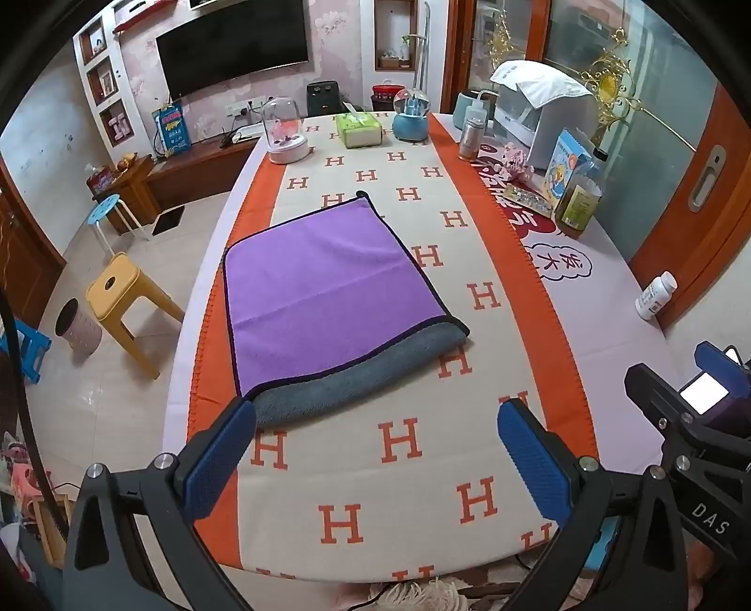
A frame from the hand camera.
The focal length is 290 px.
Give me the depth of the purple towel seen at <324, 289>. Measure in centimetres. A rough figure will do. 40 centimetres
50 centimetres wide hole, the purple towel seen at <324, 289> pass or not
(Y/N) Y
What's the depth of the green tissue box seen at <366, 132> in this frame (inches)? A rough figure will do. 24 inches
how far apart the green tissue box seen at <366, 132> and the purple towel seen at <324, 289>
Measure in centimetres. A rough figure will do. 48 centimetres
